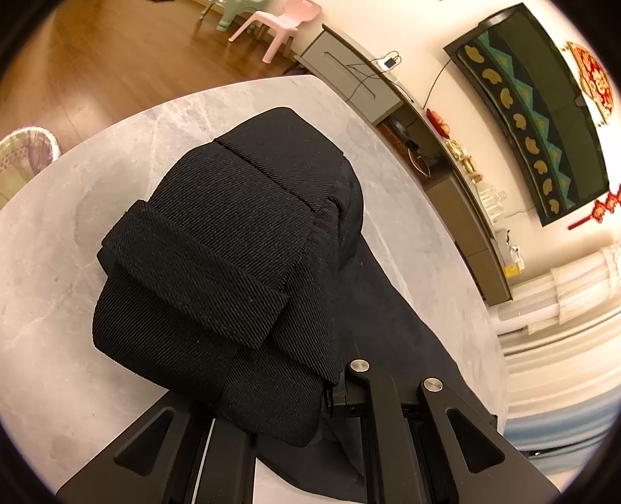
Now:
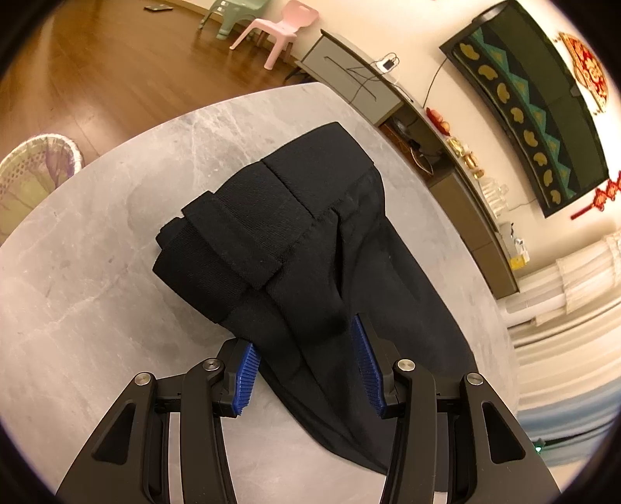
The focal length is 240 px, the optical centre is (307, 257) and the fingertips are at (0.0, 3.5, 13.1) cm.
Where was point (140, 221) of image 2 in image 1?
[86, 233]
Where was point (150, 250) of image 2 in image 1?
[93, 269]
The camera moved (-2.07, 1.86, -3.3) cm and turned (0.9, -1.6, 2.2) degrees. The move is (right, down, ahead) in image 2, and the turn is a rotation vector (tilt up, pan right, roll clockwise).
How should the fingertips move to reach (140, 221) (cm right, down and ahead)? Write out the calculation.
Match in image 1: (86, 233)
Lens distortion: too large to triangulate
Depth by eye: about 14.7 cm
Right of the camera: about -12.5 cm
Down from the camera: about -2.7 cm
From the fingertips = (right, down, depth) - fingertips = (-12.5, -2.7, 14.7) - (0.0, 3.5, 13.1) = (-12.5, -6.2, 1.6) cm
If I closed now, would that point be between the fingertips? no
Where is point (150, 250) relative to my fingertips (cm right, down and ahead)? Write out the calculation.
Match in image 1: (93, 269)
Lens distortion: too large to triangulate
Depth by eye: about 14.5 cm
Right of the camera: about -11.3 cm
Down from the camera: about -0.5 cm
From the fingertips = (right, down, depth) - fingertips = (-11.3, -0.5, 14.5) - (0.0, 3.5, 13.1) = (-11.3, -4.0, 1.4) cm
If I closed now, would that point be between the fingertips? no
